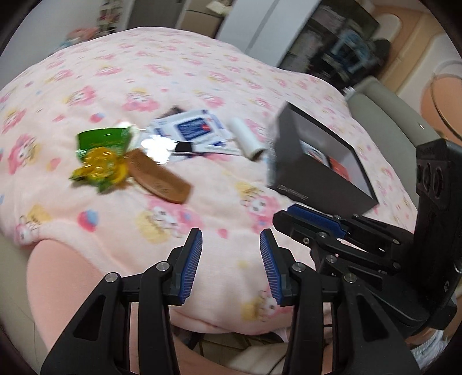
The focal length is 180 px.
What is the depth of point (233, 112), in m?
0.445
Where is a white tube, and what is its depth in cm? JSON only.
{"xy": [251, 146], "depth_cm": 35.6}
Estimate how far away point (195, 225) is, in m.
0.237
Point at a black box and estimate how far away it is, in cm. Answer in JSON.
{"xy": [297, 176], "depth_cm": 31.6}
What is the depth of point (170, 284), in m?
0.070
